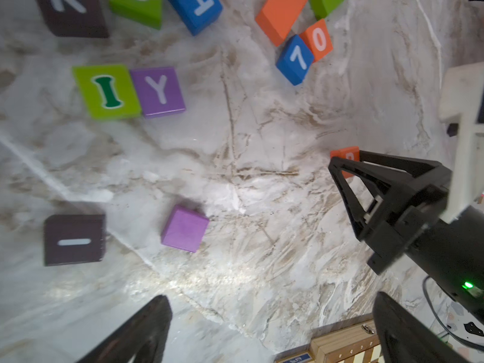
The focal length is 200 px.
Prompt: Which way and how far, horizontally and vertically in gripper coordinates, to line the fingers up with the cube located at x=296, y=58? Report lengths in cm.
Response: The alignment correction needed for the cube located at x=296, y=58 in the gripper's frame is 2.4 cm right and 10.4 cm up.

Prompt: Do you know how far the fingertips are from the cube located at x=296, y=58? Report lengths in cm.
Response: The gap between the jaw tips and the cube located at x=296, y=58 is about 20.0 cm.

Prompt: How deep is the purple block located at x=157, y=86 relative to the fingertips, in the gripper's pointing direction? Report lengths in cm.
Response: Ignoring sideways offset, the purple block located at x=157, y=86 is ahead of the fingertips along the gripper's axis by 9.9 cm.

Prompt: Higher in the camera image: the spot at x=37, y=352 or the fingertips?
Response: In the camera image, the fingertips appear higher than the spot at x=37, y=352.

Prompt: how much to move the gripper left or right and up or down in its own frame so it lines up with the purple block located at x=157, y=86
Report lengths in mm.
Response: The in-plane displacement from the gripper axis to the purple block located at x=157, y=86 amounts to 82 mm left and 83 mm up.

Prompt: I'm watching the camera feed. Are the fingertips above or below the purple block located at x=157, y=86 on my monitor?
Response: In the picture, the fingertips are below the purple block located at x=157, y=86.

